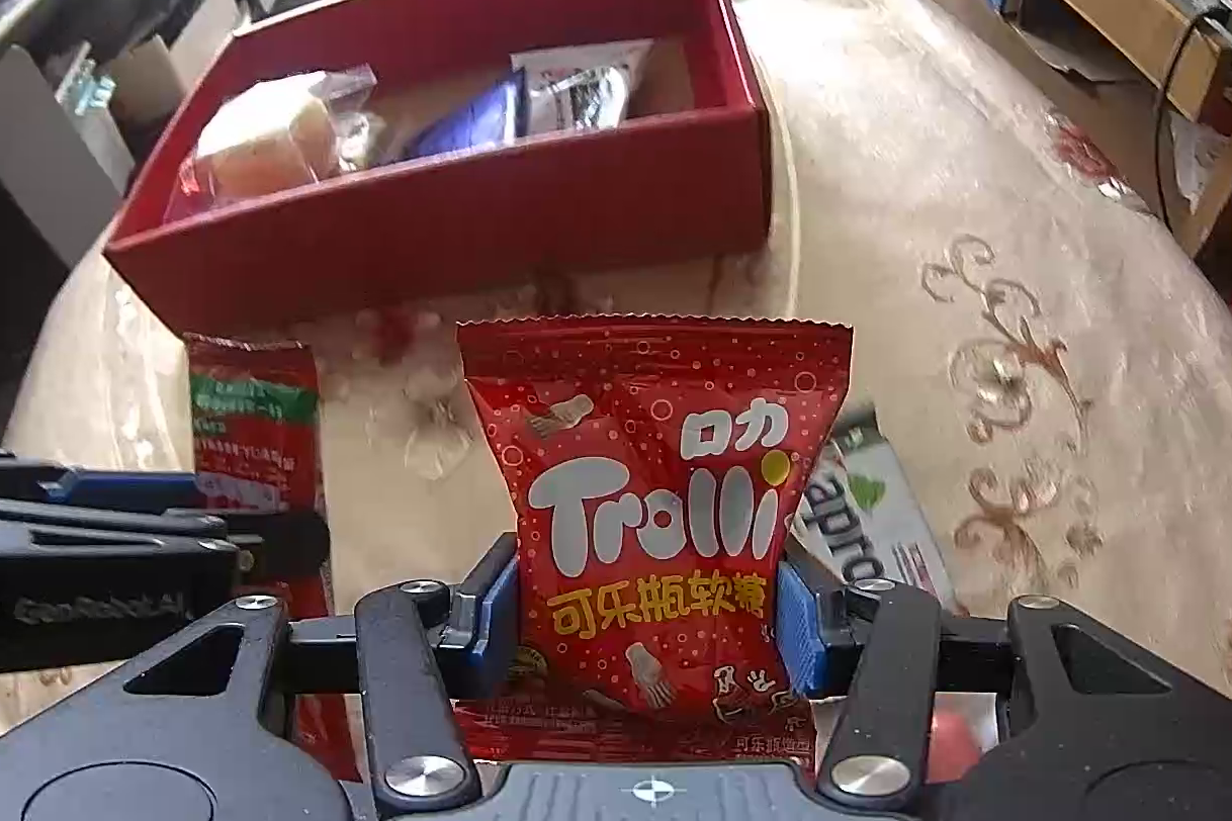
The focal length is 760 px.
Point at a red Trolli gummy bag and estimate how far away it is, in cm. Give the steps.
Pixel: (651, 446)
Endpoints: (654, 317), (654, 718)
Span in pixels = 718 − 317 = 401 px
Actual span ≈ 6.9 cm
Depth = focal length × actual span ÷ span in pixels = 760 × 6.9 ÷ 401 = 13.1 cm
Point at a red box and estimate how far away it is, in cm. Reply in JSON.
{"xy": [674, 186], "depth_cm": 26.4}
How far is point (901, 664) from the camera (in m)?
0.074
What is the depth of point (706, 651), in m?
0.120
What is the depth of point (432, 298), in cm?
30.4
